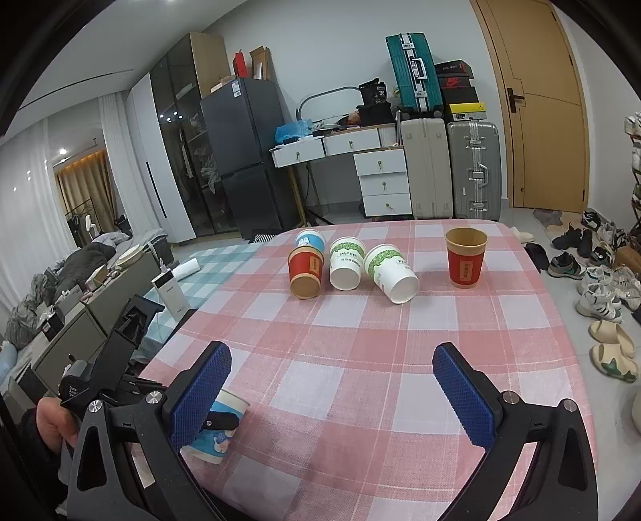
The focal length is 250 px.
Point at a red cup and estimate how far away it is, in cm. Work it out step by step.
Position in the image: (305, 261)
Opposite edges: (289, 272), (321, 272)
Span in the image = 321 - 289 = 32 px
Physical span ≈ 6.0 cm
Distance = focal length × physical span / span in the image = 250 × 6.0 / 32 = 46.9 cm
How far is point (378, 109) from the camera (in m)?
1.44
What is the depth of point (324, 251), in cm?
61.2
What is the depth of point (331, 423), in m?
0.24
